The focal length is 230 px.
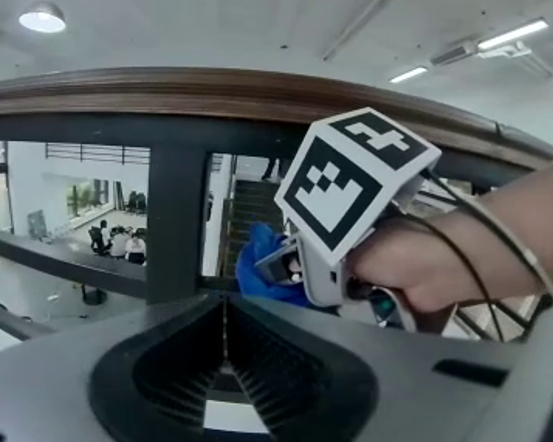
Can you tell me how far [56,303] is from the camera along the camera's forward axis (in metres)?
3.685

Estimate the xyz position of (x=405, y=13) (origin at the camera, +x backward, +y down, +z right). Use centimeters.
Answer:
(-289.0, -328.4, 238.9)

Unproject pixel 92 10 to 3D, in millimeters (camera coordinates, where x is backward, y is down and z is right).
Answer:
(-2367, -3918, -3297)

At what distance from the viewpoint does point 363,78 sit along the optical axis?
18.304ft

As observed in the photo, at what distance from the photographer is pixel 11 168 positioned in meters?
3.902

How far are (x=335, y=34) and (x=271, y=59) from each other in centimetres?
171.1

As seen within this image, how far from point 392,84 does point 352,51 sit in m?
1.632

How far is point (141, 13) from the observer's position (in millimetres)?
2944

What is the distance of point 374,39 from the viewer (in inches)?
157.67

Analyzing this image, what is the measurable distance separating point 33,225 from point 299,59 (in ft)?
31.260

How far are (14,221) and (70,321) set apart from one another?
4.151m

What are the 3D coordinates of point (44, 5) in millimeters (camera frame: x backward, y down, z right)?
(-924, -2039, -2152)

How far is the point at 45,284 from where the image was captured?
397.4 cm

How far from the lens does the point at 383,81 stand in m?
5.581

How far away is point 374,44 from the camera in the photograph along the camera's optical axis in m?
4.204

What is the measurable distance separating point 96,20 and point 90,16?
21.6cm

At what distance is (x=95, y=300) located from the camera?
419.5 cm
